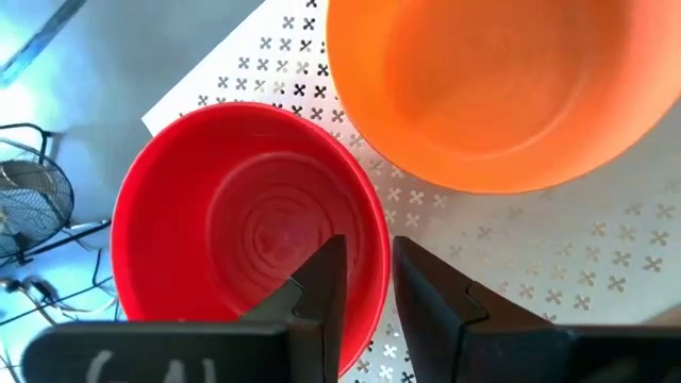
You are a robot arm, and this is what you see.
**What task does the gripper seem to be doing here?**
It seems to be gripping the rim of a bowl to pick it up or put it down.

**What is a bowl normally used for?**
Holding food or small items

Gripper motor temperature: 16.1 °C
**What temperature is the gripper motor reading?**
The gripper motor is reading 16.1 °C.

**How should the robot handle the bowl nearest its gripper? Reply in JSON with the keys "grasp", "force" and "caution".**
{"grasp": "pinch the rim with one finger inside and one outside", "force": "gentle but firm", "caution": "keep it level and avoid bumping the neighbouring bowl"}

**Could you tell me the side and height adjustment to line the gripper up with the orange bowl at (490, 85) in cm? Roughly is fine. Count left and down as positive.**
(-5, -5)

